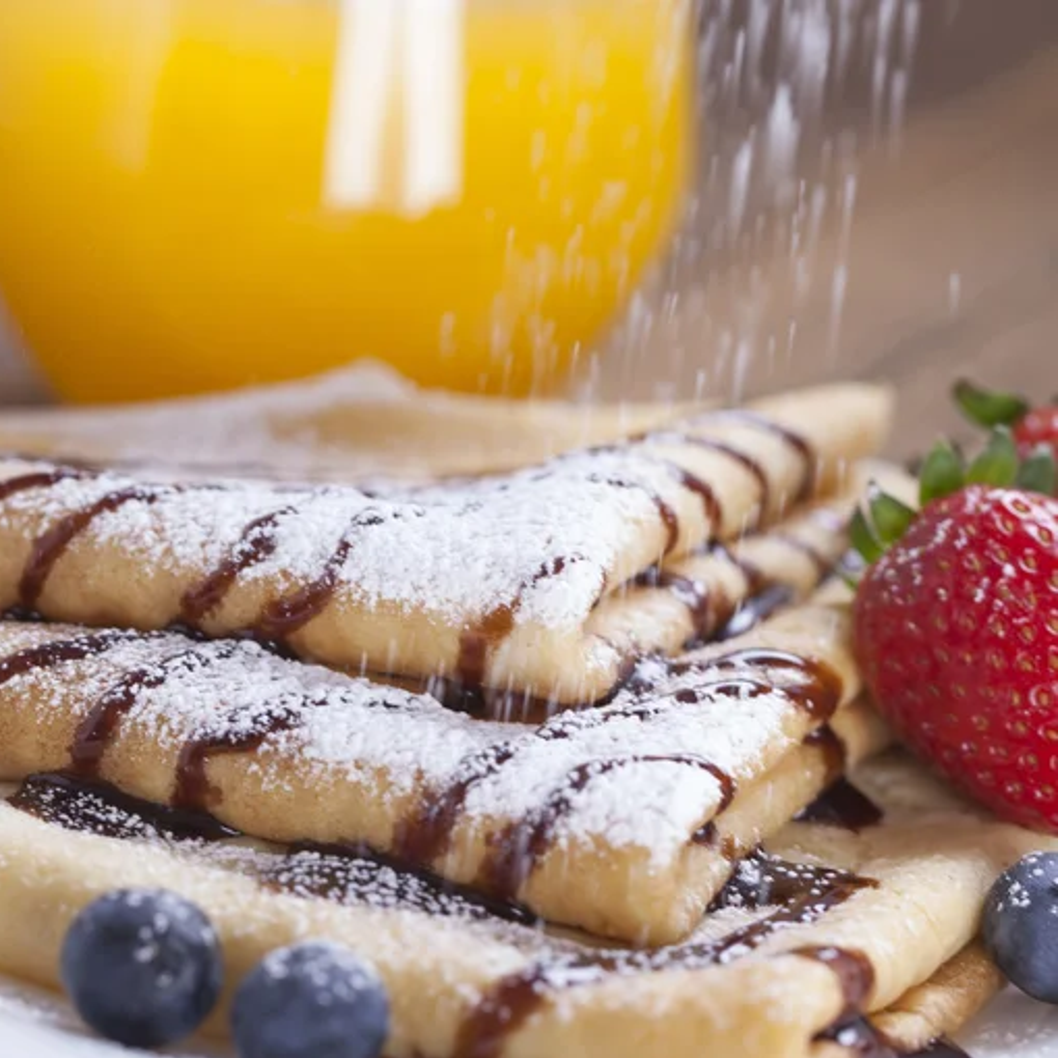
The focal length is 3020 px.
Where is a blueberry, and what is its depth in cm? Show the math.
Location: (142, 967)
Endpoints: (73, 926), (212, 1009)
Size in the image = sqrt((212 - 73)^2 + (1009 - 926)^2) = 162 px
Physical size ≈ 1.5 cm
Distance = focal length * physical size / size in the image = 3020 * 1.5 / 162 = 28.0 cm
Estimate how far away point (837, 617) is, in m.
0.35
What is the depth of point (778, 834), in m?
0.33
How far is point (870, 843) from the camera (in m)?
0.33
